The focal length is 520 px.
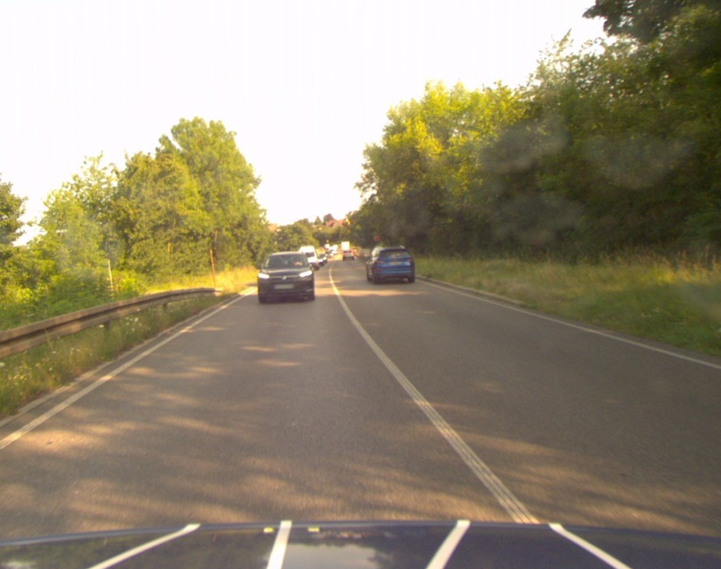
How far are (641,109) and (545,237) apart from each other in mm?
10015

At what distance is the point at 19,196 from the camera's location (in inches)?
734

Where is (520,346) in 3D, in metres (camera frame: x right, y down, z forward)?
(2.58, 1.02, 9.37)

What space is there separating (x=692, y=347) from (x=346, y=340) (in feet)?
17.3

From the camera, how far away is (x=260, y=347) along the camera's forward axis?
362 inches

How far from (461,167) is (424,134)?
151 inches

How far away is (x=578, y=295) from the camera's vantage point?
1453 centimetres

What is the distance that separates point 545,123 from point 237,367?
29.8 metres

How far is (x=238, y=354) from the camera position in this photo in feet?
28.8

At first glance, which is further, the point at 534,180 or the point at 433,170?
the point at 433,170

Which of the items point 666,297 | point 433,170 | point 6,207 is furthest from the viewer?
point 433,170

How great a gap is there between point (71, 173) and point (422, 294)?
28089mm

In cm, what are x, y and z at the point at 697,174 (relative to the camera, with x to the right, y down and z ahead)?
(1478, -498, 2580)

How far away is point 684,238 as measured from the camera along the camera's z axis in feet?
82.0

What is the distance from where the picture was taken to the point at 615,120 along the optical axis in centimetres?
2525

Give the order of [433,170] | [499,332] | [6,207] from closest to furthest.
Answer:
[499,332] < [6,207] < [433,170]

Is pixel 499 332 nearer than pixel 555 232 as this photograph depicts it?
Yes

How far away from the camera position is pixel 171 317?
11842mm

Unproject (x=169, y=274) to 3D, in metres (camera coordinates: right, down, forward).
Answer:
(-14.31, -0.74, 36.91)

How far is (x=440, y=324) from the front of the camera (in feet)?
38.7

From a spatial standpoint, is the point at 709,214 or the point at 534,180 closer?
the point at 709,214

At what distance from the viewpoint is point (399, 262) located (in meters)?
21.2

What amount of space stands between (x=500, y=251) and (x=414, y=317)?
29.4m
